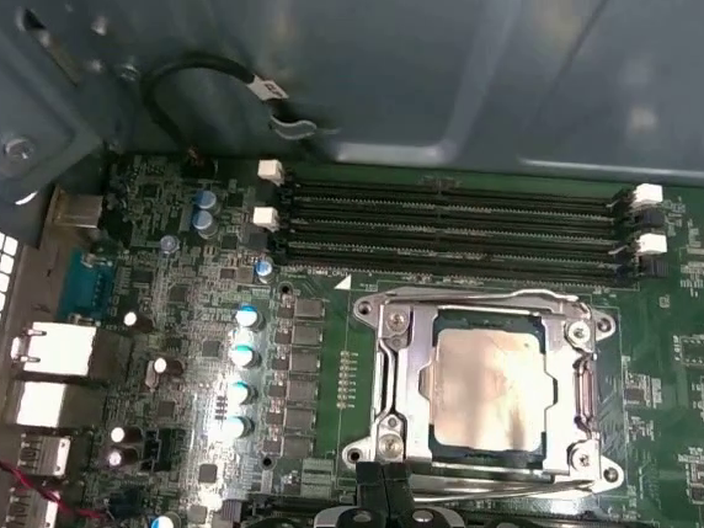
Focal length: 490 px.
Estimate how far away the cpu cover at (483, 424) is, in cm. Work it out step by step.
Real span ≈ 7.4 cm
Opposite edges: (483, 294), (483, 495)
Span in pixels = 495 - 294 = 201 px
Distance from the camera = focal length * real span / span in pixels = 490 * 7.4 / 201 = 18.0 cm
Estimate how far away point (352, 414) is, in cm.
18.3
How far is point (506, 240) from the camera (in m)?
0.197
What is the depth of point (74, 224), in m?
0.176
